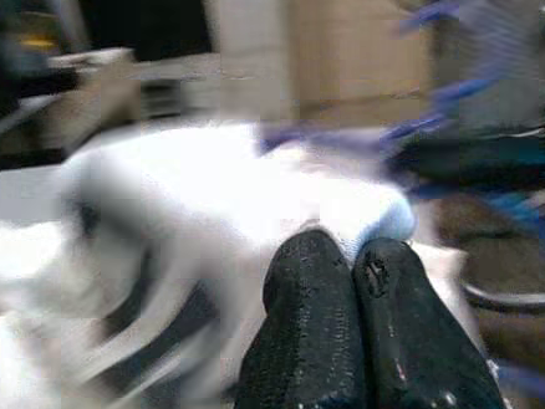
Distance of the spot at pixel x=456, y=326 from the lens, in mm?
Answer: Maybe 68 millimeters.
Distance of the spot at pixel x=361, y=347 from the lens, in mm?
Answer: Maybe 65 millimeters.
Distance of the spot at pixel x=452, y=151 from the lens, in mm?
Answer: Maybe 230 millimeters.
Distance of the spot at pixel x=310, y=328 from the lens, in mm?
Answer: Maybe 65 millimeters.
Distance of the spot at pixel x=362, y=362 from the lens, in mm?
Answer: Maybe 63 millimeters.
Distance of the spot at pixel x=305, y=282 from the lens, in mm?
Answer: Maybe 73 millimeters.
